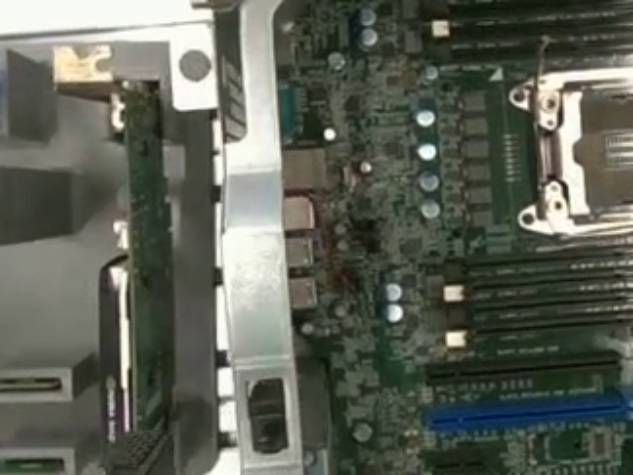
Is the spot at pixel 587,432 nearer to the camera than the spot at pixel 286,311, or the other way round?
The spot at pixel 286,311.

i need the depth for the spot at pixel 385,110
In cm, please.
Around 34.8 centimetres.

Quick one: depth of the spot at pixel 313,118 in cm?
Around 35.0 centimetres.

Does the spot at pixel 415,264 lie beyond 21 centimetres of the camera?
Yes.

